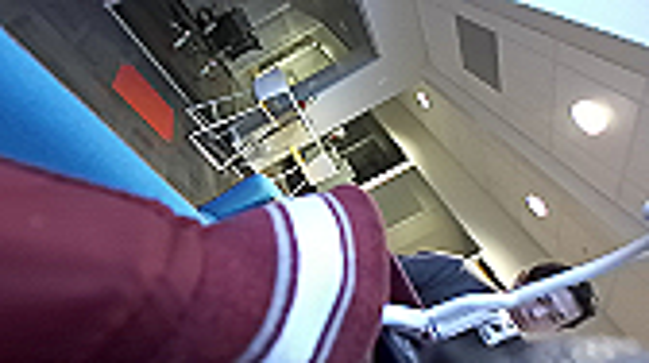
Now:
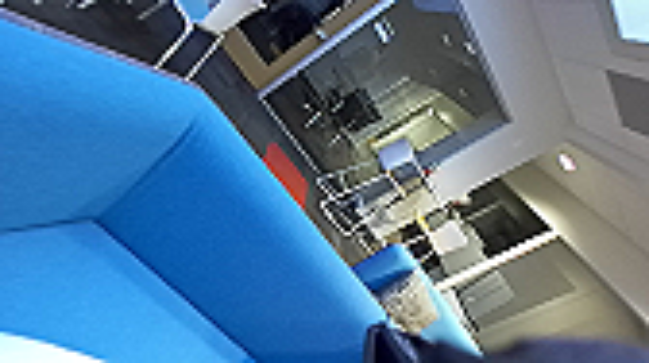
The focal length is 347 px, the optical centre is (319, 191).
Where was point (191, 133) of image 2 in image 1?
out of view
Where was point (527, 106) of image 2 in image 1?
[393, 43]
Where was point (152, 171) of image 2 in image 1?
out of view
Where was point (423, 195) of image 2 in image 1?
[297, 128]
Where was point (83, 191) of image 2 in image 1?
out of view
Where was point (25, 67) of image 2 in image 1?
out of view
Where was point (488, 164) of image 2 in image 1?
[359, 98]
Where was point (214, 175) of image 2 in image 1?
out of view
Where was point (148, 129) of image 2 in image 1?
out of view
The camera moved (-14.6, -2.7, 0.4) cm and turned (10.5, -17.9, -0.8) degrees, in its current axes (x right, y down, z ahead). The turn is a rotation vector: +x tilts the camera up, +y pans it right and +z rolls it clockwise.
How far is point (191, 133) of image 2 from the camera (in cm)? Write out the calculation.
In image 1: out of view, so can't triangulate
Depth by eye ≈ 70.0 cm
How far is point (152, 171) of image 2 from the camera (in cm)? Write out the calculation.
In image 1: out of view, so can't triangulate
Depth by eye ≈ 70.5 cm
